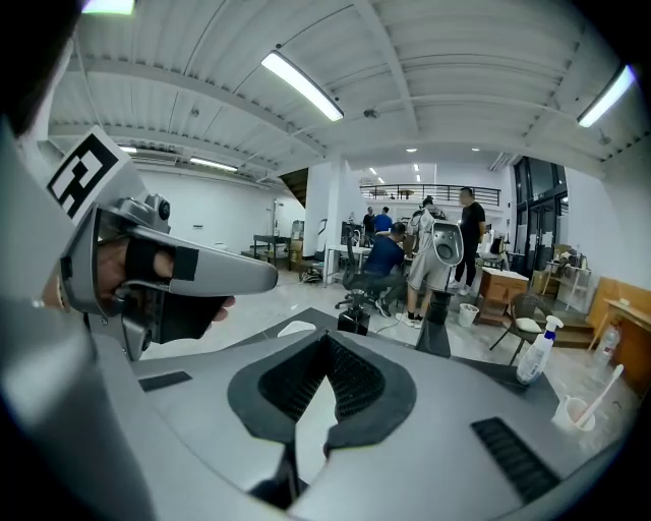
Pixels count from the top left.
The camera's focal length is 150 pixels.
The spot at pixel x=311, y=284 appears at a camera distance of 9.7 feet.
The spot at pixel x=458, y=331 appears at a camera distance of 4.8 feet.
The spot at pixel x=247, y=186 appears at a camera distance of 15.8 feet.
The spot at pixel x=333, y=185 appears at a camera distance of 9.6 feet.
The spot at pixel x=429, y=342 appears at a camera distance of 0.7 feet.
